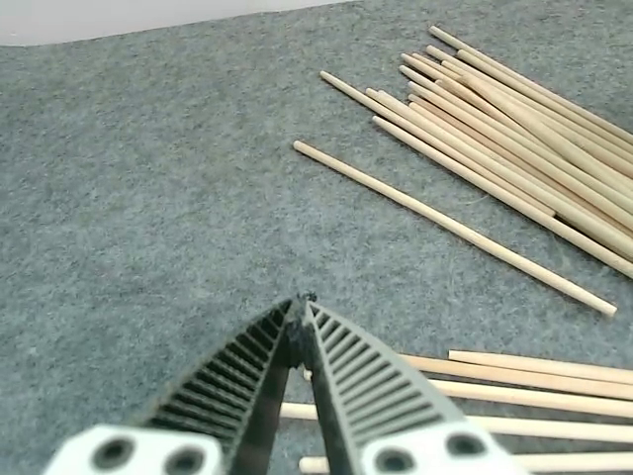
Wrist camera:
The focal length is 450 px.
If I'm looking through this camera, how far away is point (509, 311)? 20.0 centimeters
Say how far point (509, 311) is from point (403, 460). 14.7 centimeters
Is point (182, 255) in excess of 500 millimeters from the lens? no
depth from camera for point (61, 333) 23.3 centimeters
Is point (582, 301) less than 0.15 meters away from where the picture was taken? no
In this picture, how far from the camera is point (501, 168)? 24.3 centimeters
